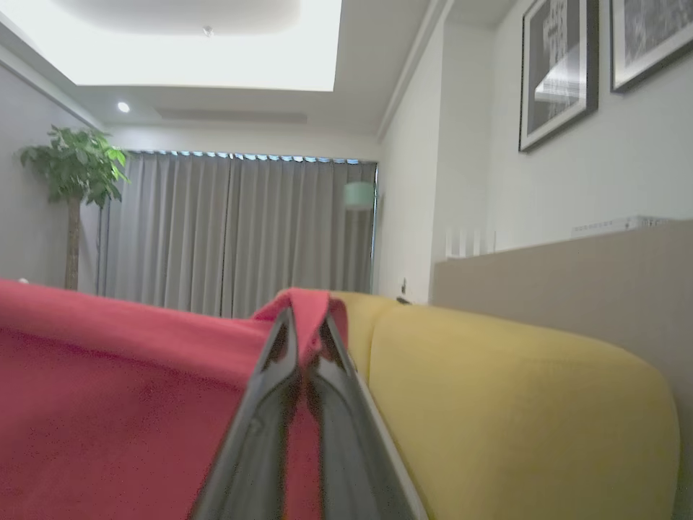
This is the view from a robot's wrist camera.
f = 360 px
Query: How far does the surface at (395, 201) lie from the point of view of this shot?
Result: 115.1 in
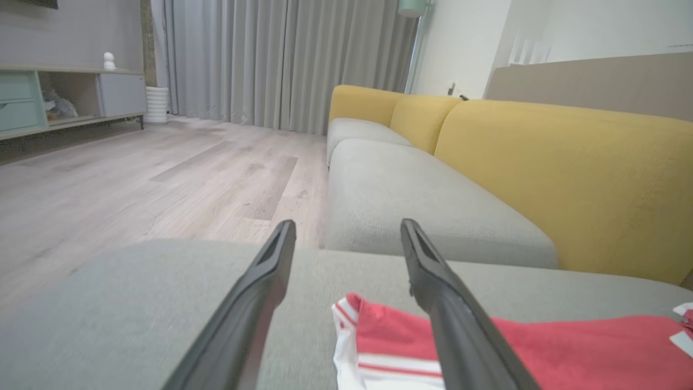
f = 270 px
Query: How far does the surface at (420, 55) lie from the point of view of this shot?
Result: 117.9 in
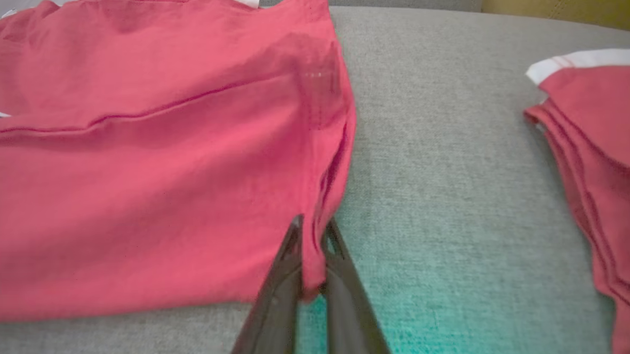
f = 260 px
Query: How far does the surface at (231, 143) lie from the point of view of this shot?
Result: 4.3 in
